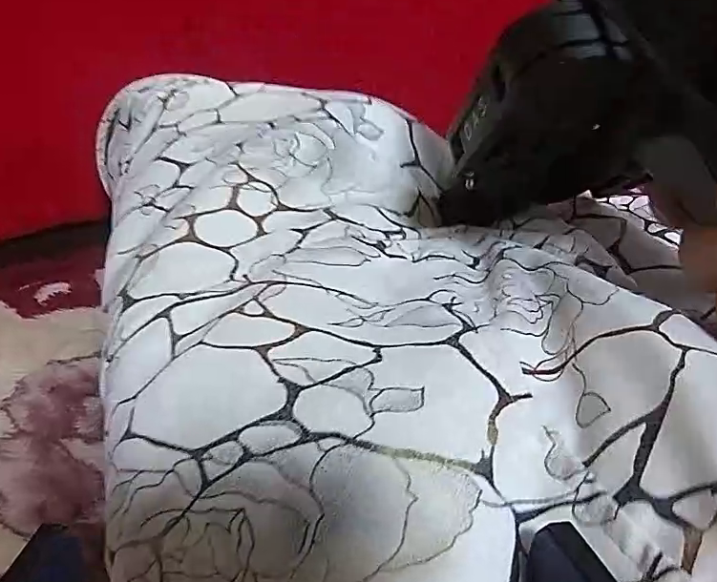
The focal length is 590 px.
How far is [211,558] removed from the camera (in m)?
0.103

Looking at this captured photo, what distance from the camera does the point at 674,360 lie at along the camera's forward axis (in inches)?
4.93

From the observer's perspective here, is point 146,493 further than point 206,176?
No

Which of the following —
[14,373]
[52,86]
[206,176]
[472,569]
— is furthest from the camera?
[52,86]

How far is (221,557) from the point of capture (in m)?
0.103

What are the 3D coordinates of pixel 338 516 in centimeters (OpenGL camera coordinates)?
(-0.3, -4.2, -10.4)

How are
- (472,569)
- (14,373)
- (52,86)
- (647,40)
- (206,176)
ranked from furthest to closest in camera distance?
(52,86)
(14,373)
(206,176)
(647,40)
(472,569)

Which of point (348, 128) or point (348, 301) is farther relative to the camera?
point (348, 128)

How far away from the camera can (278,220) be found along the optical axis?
172mm

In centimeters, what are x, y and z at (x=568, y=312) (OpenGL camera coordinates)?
(5.4, -0.4, -14.5)

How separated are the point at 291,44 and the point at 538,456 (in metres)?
0.368

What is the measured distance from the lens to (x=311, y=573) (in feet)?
0.320

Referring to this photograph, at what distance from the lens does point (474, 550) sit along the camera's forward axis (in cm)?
10.1

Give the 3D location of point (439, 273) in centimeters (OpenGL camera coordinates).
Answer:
(2.2, 0.5, -16.1)

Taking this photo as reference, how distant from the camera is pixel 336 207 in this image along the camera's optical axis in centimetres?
18.2

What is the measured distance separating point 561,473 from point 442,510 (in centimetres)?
3.0

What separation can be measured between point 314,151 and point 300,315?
0.074 m

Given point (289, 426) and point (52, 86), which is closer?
point (289, 426)

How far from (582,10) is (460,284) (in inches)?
3.13

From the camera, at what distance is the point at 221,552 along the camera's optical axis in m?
0.103

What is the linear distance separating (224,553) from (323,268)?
0.080 meters

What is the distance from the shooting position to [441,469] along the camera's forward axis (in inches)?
4.37

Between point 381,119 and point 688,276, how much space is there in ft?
0.396
